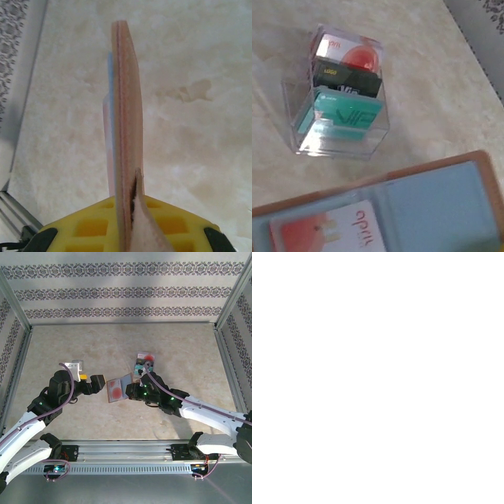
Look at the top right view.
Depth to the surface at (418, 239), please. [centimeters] 21.7 centimeters.
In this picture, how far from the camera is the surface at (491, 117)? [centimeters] 70.4 centimeters.
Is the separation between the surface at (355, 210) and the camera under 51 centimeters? Yes.
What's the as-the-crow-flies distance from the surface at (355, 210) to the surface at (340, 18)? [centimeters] 41.1 centimeters.
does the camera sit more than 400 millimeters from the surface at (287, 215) No.
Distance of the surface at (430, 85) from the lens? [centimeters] 62.8 centimeters.
